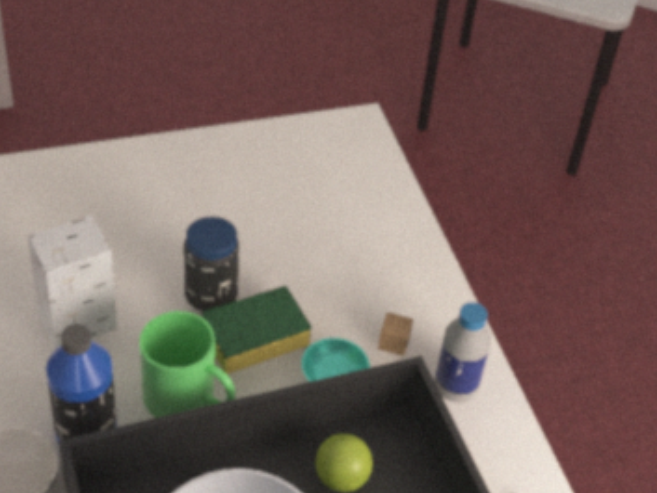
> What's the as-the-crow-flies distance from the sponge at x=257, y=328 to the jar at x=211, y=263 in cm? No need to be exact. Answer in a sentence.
In the real scene, the sponge at x=257, y=328 and the jar at x=211, y=263 are separated by 9 cm, point to point.
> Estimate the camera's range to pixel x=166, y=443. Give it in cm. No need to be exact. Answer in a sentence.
Along the camera's viewing axis, pixel x=166, y=443 is 127 cm out.
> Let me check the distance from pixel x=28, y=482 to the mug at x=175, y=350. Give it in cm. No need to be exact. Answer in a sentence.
From pixel x=28, y=482 to the mug at x=175, y=350 it is 22 cm.
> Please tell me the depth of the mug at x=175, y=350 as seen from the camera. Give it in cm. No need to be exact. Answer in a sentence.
From where the picture was taken, the mug at x=175, y=350 is about 136 cm away.
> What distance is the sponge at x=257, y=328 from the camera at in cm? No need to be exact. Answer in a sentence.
The range from the camera to the sponge at x=257, y=328 is 138 cm.
